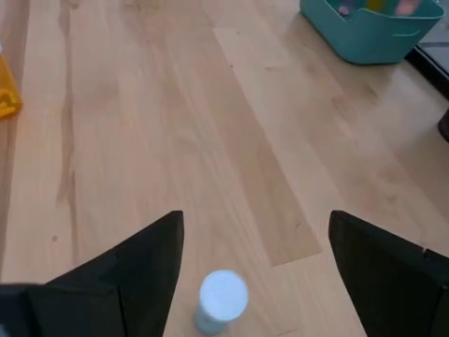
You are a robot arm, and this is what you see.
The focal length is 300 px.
How much more must the gripper move forward for its fingers to be level with the white cap at (223, 299), in centimeters?

Around 3.0 cm.

what correction lines the end effector up with the white cap at (223, 299)? horizontal and vertical
Answer in centimeters.

1.3 cm to the left, then 6.4 cm down.

